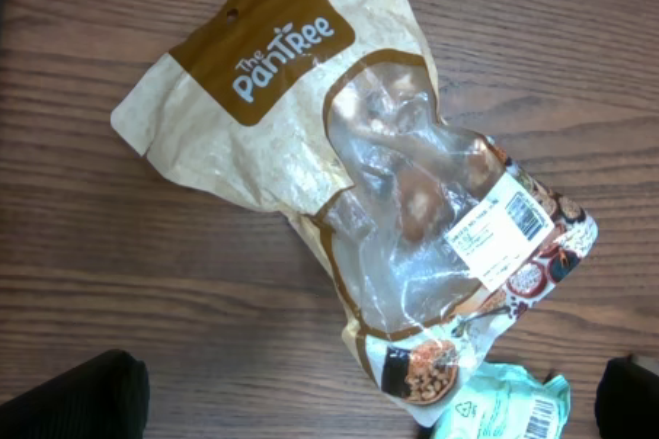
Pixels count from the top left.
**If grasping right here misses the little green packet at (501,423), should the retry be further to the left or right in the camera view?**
right

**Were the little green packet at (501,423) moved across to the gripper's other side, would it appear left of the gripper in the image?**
yes

